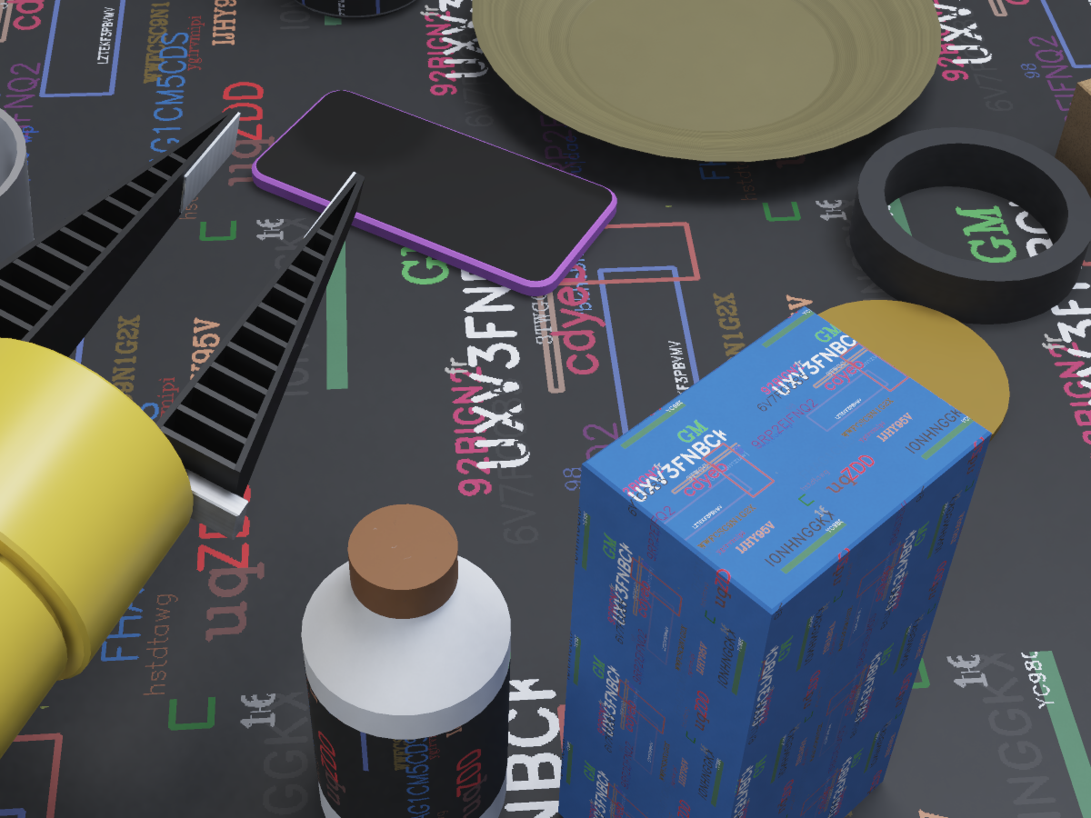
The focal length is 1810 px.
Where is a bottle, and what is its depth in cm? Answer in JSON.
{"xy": [408, 675], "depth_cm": 49.8}
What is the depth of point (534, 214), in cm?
76.2
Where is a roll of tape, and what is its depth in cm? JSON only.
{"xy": [984, 172], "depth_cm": 78.7}
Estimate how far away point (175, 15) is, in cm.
86.5
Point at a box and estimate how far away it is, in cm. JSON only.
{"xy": [761, 584], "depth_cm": 42.8}
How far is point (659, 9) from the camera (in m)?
0.874
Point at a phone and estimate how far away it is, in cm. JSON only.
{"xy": [439, 191], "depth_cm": 77.0}
